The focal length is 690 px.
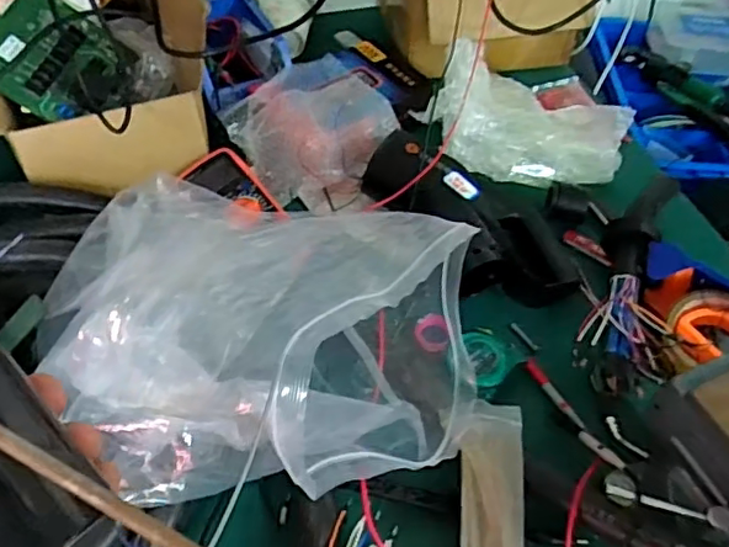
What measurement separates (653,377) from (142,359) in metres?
0.461

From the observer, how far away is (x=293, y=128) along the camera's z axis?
0.788 m

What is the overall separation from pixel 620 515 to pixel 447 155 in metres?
0.420

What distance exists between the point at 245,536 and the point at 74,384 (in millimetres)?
190

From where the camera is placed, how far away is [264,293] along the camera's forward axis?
0.572 meters

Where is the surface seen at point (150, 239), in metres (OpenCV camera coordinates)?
(-0.193, -0.031, 0.626)

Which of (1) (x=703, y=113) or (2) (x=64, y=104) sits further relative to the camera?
(1) (x=703, y=113)

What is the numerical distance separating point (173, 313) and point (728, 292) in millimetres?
514

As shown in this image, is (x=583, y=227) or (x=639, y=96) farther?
(x=639, y=96)

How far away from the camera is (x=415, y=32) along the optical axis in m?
0.939

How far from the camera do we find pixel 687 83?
1.114 metres

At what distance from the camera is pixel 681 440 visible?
573 mm

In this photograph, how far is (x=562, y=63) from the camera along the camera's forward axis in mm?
1019

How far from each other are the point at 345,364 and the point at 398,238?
0.369 ft

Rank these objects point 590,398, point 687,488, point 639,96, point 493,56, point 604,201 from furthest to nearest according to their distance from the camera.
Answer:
point 639,96, point 493,56, point 604,201, point 590,398, point 687,488

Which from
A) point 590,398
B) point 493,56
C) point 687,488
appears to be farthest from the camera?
point 493,56

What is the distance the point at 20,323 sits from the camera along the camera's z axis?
556mm

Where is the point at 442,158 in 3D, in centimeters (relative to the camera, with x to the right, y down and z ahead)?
(8.7, -12.7, 76.8)

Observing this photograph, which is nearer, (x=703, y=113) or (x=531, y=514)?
(x=531, y=514)

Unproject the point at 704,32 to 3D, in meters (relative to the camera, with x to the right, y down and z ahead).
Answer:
(0.603, -0.426, 1.228)

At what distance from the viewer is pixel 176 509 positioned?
21.24 inches

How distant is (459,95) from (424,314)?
24.3 centimetres

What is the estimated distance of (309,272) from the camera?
0.576 meters
